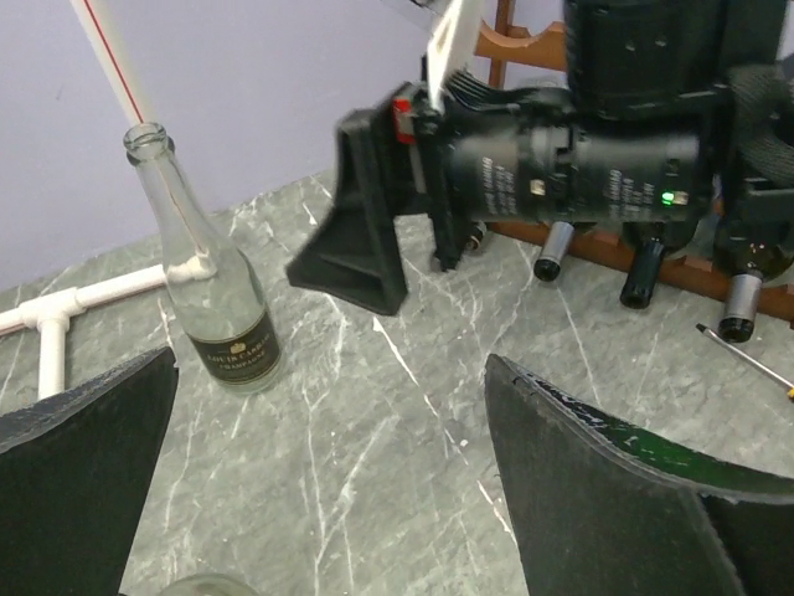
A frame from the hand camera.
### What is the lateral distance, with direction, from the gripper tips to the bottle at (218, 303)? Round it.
My estimate is 11 cm to the left.

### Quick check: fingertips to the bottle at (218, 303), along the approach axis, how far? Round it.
It's 20 cm.

